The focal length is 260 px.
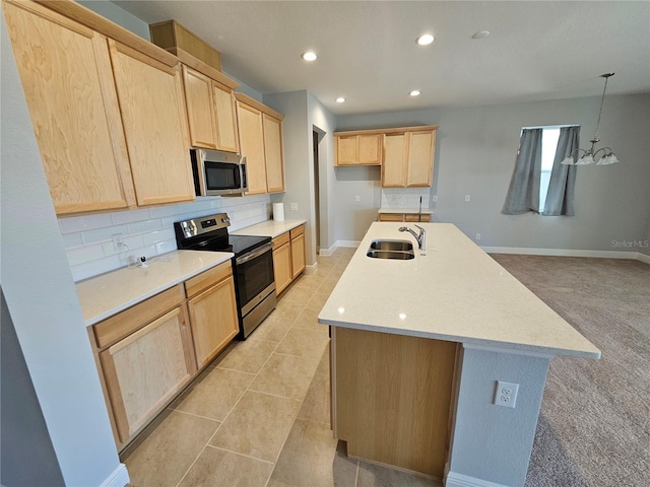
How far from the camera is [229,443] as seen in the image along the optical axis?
4.83 ft

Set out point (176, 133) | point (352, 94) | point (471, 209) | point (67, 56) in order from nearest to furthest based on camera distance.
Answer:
1. point (67, 56)
2. point (176, 133)
3. point (352, 94)
4. point (471, 209)

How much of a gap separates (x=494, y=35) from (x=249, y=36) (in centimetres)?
210

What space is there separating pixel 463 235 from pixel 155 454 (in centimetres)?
289

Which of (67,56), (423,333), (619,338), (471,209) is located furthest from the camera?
(471,209)

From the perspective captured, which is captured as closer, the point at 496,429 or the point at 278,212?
the point at 496,429

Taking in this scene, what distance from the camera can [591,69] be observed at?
2984 mm

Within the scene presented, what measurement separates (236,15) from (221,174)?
118 cm

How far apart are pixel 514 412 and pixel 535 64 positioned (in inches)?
139

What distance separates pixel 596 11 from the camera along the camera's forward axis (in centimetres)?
193

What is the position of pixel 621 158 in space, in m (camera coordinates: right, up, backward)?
(4.80, 1.37, -4.18)

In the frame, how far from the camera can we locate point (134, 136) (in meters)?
1.61

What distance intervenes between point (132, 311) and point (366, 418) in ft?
4.38

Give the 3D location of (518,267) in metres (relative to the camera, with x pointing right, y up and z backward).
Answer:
(3.15, -0.39, -4.21)

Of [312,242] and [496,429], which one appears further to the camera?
[312,242]

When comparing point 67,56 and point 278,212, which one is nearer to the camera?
point 67,56

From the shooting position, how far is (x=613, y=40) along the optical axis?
7.70 feet

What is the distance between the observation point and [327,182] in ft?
15.5

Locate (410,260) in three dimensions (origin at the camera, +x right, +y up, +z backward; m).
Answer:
(0.64, -0.12, -1.92)

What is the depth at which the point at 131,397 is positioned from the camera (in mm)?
1410

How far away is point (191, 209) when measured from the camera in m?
2.46

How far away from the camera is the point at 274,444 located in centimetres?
146

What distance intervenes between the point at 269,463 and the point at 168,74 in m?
2.53
